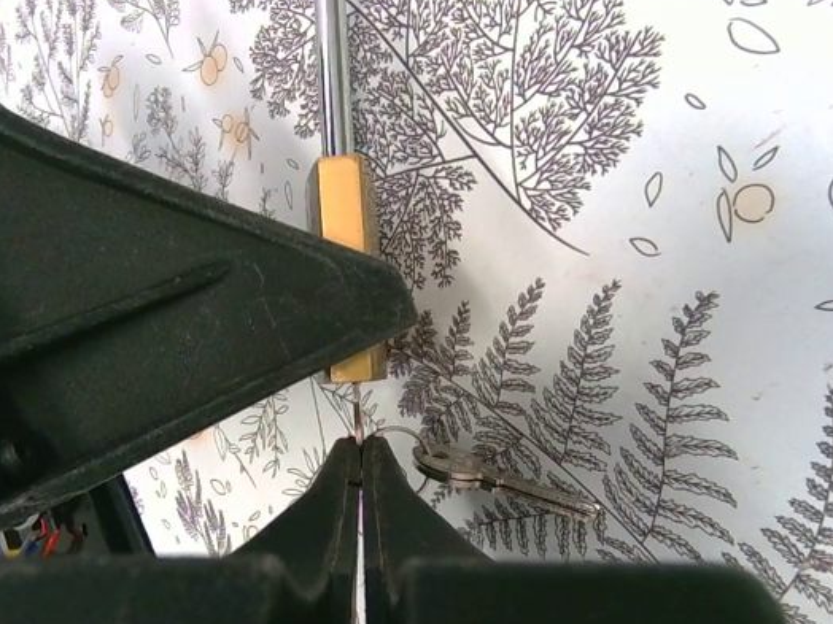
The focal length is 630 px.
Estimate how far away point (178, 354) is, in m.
0.11
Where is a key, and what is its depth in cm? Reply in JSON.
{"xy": [452, 466], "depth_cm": 16.6}
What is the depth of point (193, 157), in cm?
23.1
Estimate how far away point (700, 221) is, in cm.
12.8
